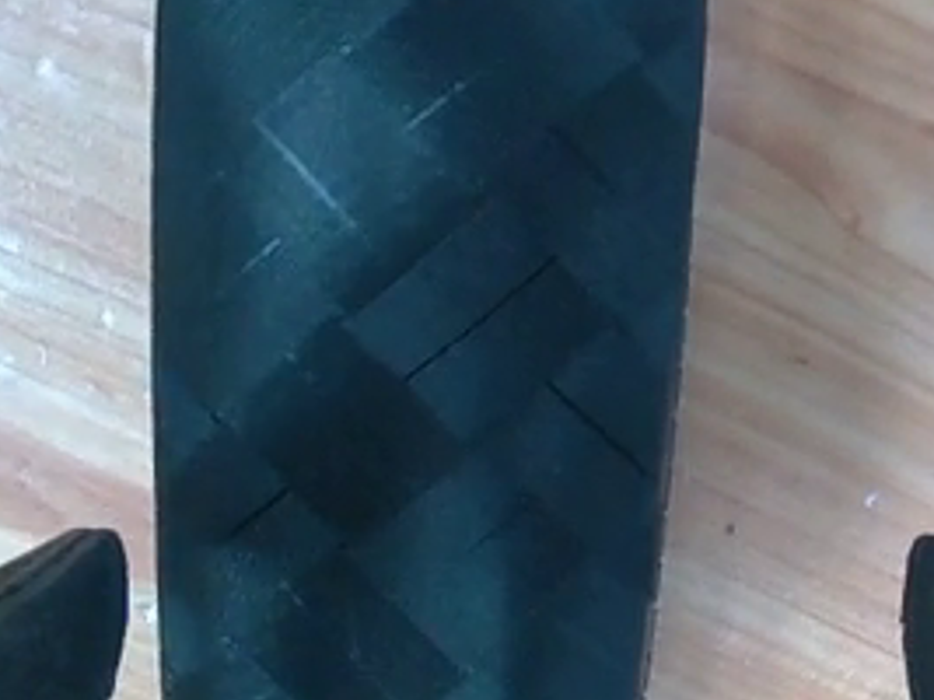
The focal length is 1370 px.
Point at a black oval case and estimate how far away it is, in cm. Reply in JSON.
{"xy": [432, 12], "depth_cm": 13.5}
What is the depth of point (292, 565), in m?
0.153
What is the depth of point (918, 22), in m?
0.173
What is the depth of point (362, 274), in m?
0.143
